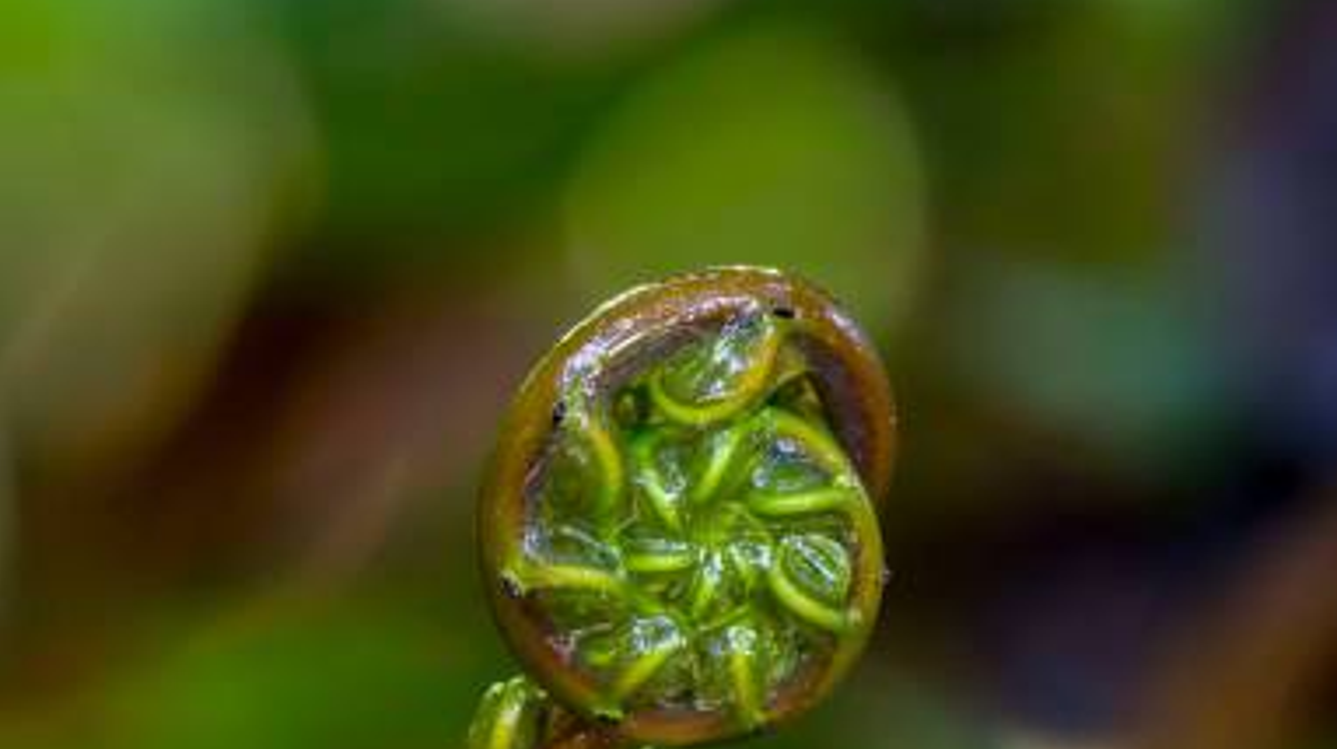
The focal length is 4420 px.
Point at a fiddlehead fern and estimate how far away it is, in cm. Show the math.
Location: (694, 505)
Edges: (624, 733), (764, 271)
Apparent size = sqrt((764 - 624)**2 + (733 - 271)**2) = 483 px
Physical size ~ 2.5 cm
Distance from the camera = focal length * physical size / apparent size = 4420 * 2.5 / 483 = 22.9 cm
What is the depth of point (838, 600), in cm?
22.9
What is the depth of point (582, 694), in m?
0.225
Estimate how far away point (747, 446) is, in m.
0.231
